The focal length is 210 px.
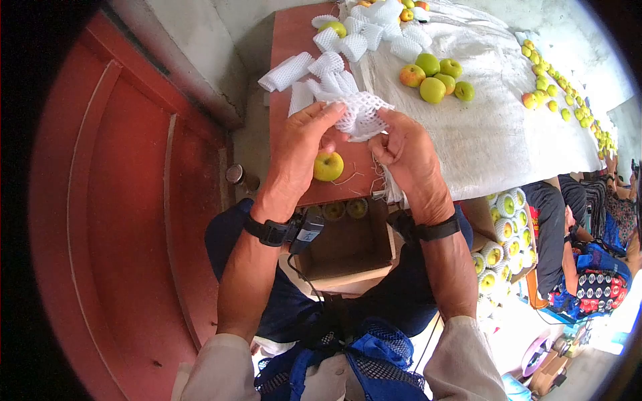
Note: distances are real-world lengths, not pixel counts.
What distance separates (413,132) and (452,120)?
11.72 inches

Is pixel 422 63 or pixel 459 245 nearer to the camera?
pixel 459 245

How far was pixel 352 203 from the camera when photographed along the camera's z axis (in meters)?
0.750

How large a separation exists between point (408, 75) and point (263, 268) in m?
0.496

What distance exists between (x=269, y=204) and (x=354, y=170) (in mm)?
225

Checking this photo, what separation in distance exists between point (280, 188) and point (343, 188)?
0.193 metres

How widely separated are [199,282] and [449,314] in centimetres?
60.1

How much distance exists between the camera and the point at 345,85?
1.318ft

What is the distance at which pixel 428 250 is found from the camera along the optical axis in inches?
11.69

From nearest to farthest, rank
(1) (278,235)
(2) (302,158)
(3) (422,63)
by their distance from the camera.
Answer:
1. (2) (302,158)
2. (1) (278,235)
3. (3) (422,63)

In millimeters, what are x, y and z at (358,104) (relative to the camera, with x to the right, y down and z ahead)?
(23, -132, 241)

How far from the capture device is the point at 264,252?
0.836 feet

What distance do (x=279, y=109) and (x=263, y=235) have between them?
1.115 feet

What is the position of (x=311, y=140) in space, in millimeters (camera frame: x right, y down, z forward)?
(-33, -75, 220)

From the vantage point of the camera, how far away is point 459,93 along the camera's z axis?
40.4 cm

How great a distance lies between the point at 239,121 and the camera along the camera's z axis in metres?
0.763

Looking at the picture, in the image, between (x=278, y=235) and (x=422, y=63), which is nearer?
(x=278, y=235)

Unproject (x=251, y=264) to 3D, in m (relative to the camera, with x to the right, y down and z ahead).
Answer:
(-0.119, 0.077, 0.250)

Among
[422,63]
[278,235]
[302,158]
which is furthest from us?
[422,63]

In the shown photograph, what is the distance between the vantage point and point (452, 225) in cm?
26.4

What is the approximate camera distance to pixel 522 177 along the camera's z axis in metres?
0.409

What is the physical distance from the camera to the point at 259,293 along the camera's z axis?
10.35 inches
